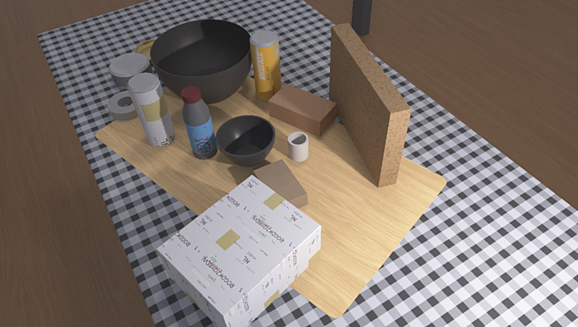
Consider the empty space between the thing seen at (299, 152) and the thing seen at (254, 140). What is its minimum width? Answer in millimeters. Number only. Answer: 22
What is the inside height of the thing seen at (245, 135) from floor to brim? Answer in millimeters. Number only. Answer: 50
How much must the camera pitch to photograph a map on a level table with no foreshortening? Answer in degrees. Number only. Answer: 42
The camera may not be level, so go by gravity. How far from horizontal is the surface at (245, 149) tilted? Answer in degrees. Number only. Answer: 1
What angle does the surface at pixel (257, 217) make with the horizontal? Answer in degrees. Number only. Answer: 0
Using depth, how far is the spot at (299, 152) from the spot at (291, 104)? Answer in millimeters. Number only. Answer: 111
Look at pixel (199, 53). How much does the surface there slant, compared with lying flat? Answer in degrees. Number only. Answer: 59
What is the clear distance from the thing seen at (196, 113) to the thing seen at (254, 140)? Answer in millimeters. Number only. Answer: 8
